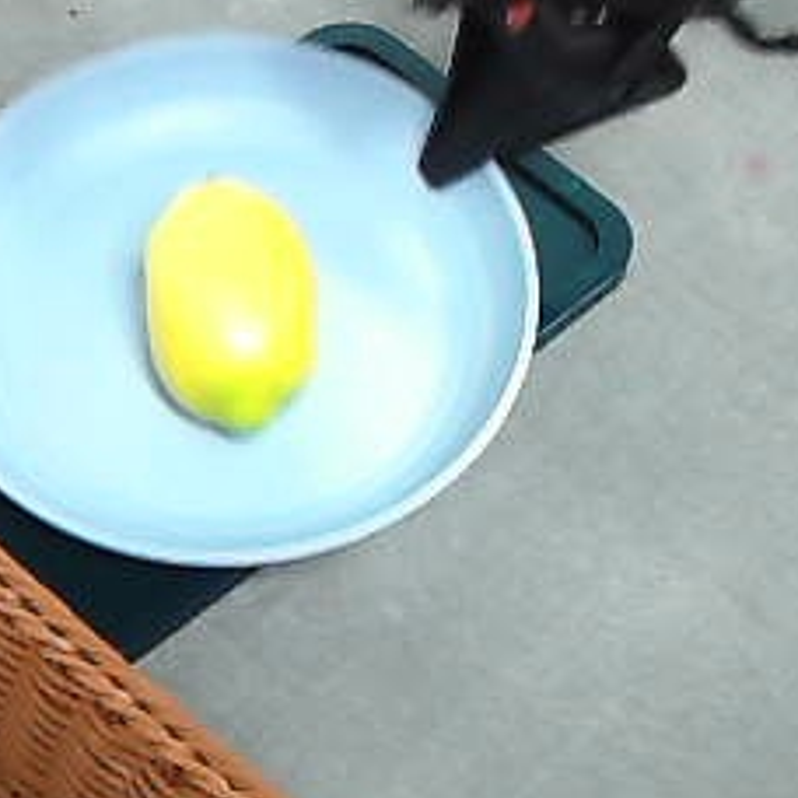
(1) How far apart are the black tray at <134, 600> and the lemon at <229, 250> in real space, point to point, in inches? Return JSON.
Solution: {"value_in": 4.6}
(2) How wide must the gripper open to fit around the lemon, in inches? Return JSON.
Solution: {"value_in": 2.1}
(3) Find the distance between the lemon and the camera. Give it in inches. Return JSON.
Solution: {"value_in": 19.9}
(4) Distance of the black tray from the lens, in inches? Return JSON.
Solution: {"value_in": 19.8}
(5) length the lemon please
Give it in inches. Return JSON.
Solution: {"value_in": 3.2}
